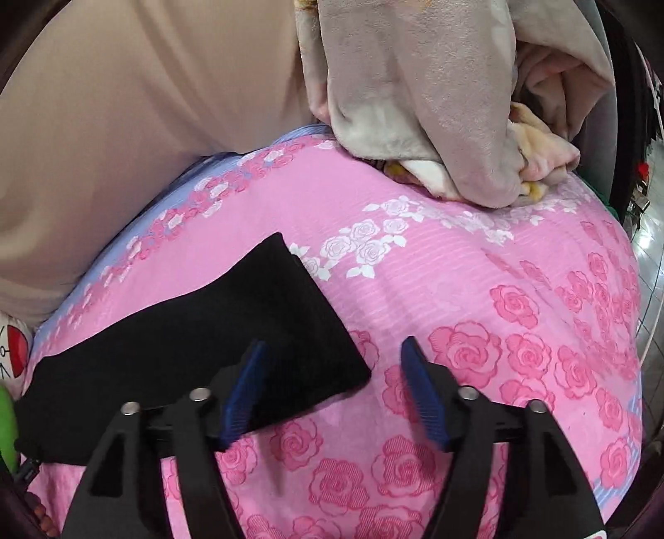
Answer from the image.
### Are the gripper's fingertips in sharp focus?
No, they're somewhat blurry.

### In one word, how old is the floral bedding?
Unknown

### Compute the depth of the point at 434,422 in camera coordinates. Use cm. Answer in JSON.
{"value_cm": 6.9}

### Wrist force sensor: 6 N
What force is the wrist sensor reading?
The wrist force sensor reads 6 N.

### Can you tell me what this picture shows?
A gripper with two black fingers and blue tips reaches toward a folded black cloth on pink rose-patterned bedding, with a beige cushion and a soft bunched-up blanket behind it.

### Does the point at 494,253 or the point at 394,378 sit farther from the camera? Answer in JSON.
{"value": "point at 494,253"}

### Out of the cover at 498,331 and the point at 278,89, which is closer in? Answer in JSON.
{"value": "cover at 498,331"}

